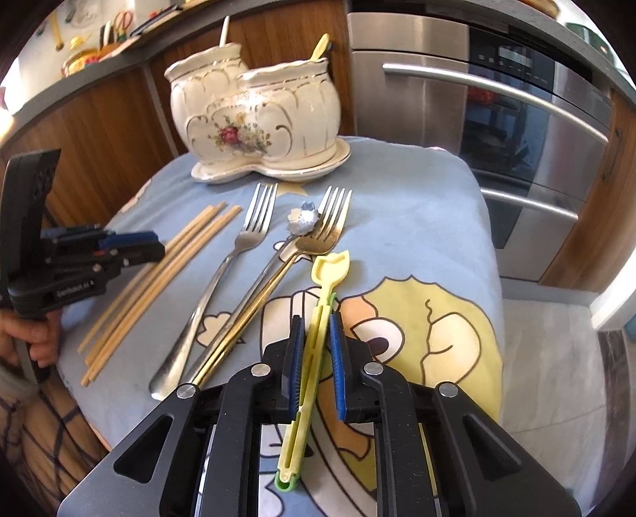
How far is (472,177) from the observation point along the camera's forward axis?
0.218 meters

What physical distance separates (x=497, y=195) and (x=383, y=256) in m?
0.395

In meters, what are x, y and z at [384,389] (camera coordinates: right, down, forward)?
(0.021, 0.040, 0.068)

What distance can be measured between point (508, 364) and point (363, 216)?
709 mm

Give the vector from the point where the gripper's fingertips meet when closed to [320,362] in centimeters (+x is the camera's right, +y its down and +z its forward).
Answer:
(0.0, 1.2, -1.6)

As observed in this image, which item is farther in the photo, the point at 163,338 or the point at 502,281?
the point at 502,281

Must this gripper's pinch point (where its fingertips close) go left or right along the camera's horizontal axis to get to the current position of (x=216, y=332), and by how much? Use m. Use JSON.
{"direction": "left", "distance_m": 0.062}

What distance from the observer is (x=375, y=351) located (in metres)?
0.117

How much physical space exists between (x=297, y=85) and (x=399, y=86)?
0.918 feet

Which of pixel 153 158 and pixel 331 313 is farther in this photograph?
pixel 153 158

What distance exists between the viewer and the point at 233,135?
0.197 meters

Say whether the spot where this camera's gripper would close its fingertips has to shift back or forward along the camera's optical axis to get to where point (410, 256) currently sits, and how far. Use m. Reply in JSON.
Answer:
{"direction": "forward", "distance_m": 0.025}

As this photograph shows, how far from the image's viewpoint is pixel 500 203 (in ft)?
1.363

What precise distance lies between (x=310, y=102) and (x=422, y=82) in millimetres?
288

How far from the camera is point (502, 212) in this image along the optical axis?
16.93 inches

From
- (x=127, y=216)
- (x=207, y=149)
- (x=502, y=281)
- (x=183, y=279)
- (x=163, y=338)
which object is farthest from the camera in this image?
(x=502, y=281)

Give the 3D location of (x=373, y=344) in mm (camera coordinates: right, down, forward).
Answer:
(28, 42, 119)

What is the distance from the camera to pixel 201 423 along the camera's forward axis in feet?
0.198

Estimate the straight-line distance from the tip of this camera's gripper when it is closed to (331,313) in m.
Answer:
0.011

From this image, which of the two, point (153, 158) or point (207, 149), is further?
point (153, 158)

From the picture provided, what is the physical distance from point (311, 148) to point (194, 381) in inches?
7.73

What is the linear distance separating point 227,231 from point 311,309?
0.107 m

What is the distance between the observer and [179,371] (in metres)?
0.116

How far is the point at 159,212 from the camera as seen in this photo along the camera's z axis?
0.231 meters

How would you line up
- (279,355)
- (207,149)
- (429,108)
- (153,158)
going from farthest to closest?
1. (153,158)
2. (429,108)
3. (207,149)
4. (279,355)

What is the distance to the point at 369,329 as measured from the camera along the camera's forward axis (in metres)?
0.125

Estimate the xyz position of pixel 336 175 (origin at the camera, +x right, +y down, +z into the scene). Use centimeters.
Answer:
(1.8, -8.7, 23.2)
